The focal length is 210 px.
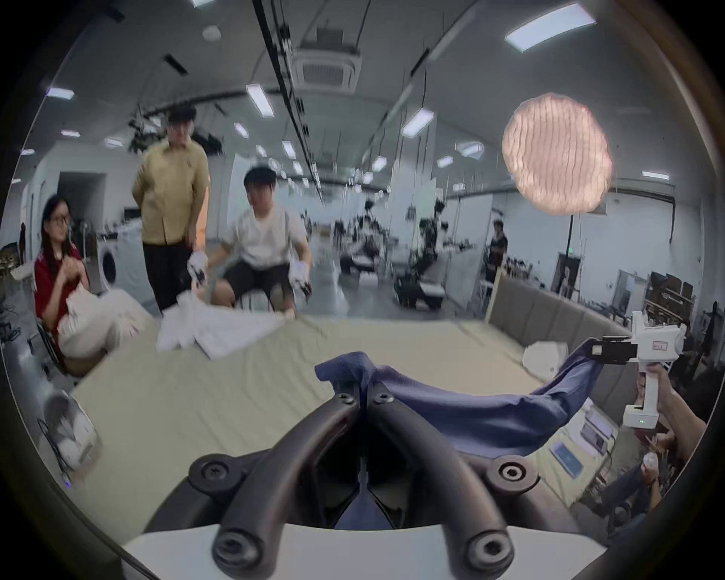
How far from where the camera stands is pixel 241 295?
1184 mm

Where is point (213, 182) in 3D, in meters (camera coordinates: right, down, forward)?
(-4.646, -3.365, 5.047)

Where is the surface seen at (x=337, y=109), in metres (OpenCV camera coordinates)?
(-0.766, -5.441, 4.885)

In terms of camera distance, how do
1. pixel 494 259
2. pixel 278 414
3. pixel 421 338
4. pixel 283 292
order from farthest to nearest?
pixel 494 259 > pixel 283 292 > pixel 421 338 > pixel 278 414

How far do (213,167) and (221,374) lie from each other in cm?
734.0

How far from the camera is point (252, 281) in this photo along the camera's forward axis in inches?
50.58

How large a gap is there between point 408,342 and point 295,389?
57.0cm

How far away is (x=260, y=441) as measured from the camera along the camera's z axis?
380mm

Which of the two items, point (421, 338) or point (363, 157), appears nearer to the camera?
point (421, 338)

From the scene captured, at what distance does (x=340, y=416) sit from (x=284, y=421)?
0.515m

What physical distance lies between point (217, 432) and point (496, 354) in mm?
1173

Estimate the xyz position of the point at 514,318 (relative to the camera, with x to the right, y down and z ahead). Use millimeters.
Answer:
(919, 167, 1088)

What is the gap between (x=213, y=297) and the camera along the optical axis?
101.6 centimetres

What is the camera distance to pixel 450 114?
447.2 cm

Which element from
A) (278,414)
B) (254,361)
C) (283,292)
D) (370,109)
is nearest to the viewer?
(278,414)

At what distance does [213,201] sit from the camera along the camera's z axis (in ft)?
17.148

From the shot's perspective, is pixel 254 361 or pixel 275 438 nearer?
pixel 275 438

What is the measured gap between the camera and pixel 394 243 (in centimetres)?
438.0

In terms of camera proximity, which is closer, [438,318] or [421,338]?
[421,338]

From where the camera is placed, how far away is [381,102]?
454.9cm

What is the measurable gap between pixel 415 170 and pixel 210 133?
6.359m

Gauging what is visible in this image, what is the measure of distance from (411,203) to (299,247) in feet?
16.822

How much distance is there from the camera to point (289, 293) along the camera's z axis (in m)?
1.199
